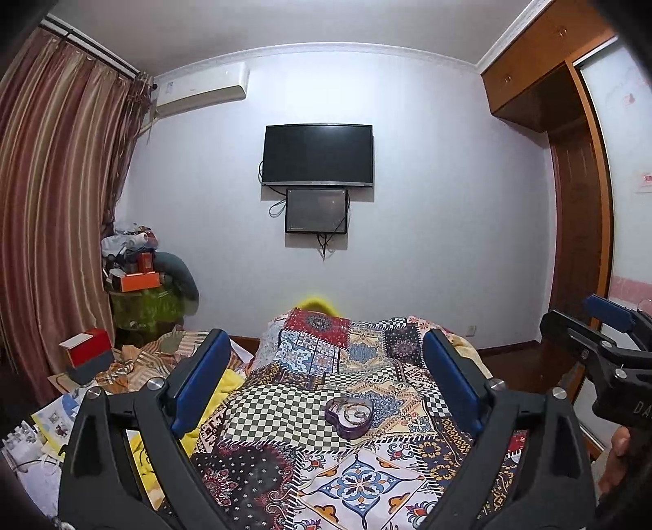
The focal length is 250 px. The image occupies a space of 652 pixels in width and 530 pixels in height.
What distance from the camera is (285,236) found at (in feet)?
5.488

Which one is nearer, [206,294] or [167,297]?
[167,297]

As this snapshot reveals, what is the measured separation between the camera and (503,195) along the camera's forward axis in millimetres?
1578

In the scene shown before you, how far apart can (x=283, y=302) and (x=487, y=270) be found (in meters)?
1.562

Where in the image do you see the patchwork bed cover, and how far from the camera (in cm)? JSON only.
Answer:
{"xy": [318, 469], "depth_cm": 29.8}

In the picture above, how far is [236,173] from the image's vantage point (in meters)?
1.635

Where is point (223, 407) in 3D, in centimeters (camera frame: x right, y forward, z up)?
(-23.2, 46.3, -32.5)

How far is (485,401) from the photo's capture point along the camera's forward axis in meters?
0.069

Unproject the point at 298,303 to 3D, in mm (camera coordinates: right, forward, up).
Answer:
(-197, 1721, -279)

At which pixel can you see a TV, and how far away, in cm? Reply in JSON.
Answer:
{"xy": [317, 155], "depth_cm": 153.8}

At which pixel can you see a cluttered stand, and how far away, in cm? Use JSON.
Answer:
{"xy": [143, 294], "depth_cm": 126.3}

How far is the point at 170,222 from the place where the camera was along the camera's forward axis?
5.501 feet

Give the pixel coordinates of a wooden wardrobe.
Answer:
(579,212)

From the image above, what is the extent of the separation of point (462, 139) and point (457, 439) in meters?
1.930

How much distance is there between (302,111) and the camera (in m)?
1.573

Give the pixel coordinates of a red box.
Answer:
(88, 347)

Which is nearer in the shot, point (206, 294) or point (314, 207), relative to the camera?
point (314, 207)

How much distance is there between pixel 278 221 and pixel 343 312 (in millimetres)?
765

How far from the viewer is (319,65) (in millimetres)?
1520

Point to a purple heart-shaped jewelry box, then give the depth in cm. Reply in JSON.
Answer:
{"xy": [349, 416], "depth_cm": 43.2}

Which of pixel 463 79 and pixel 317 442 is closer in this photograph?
pixel 317 442

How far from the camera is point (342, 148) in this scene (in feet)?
5.013

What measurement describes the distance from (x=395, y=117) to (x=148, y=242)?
1975 mm
